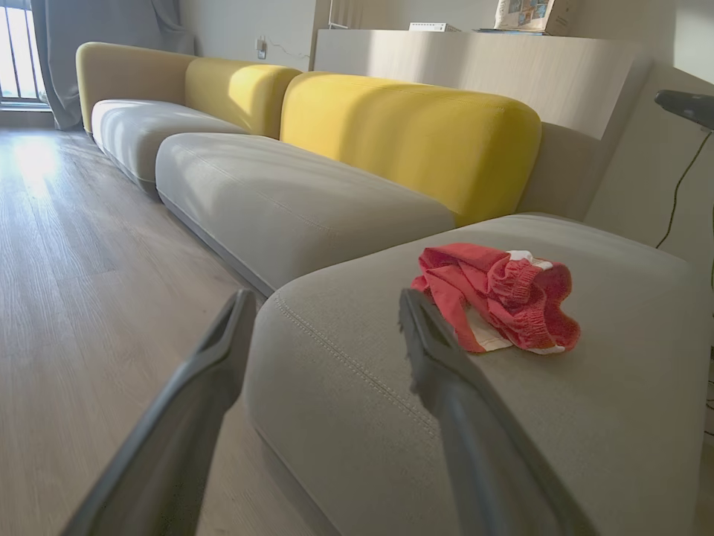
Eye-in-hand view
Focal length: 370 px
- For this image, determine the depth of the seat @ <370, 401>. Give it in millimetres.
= 413
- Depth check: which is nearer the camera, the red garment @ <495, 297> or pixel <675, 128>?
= red garment @ <495, 297>
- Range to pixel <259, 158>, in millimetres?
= 1213
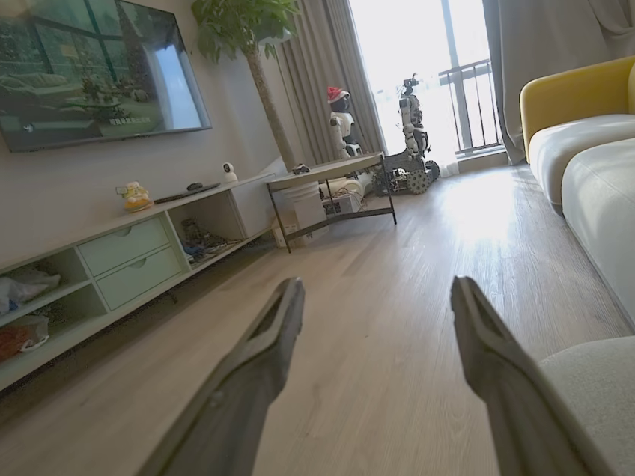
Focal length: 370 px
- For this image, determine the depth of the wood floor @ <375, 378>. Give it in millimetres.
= 962
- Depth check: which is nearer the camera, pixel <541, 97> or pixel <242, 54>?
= pixel <541, 97>
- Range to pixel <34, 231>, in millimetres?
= 1722
